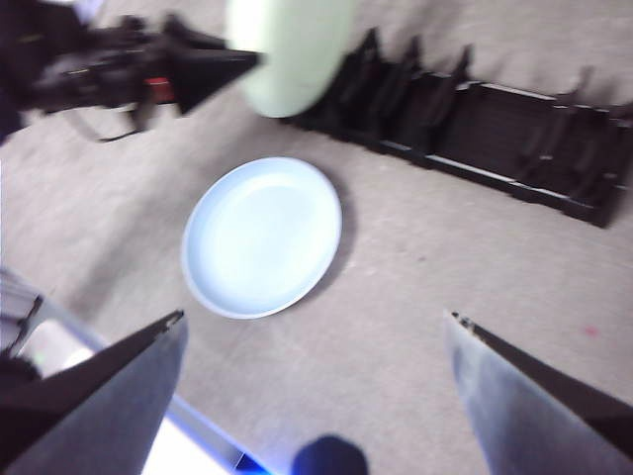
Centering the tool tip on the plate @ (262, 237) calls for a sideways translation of 0.073 m left.
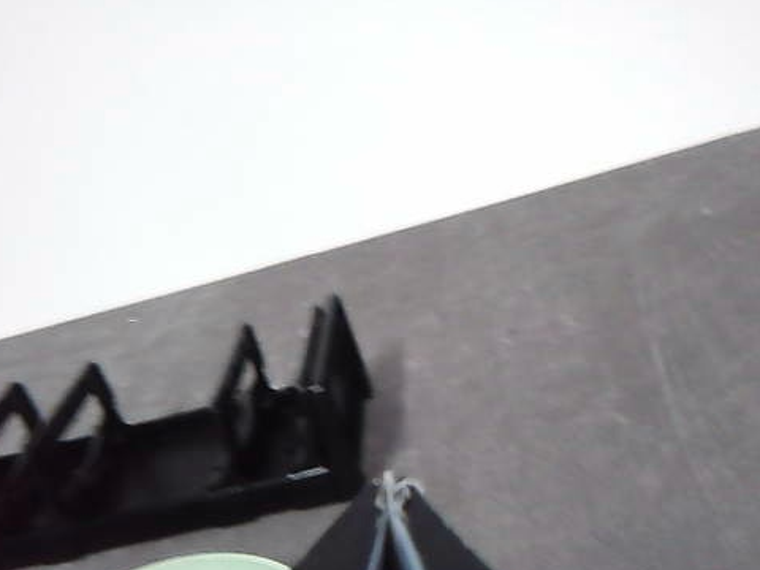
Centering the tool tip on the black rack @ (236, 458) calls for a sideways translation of 0.097 m left.
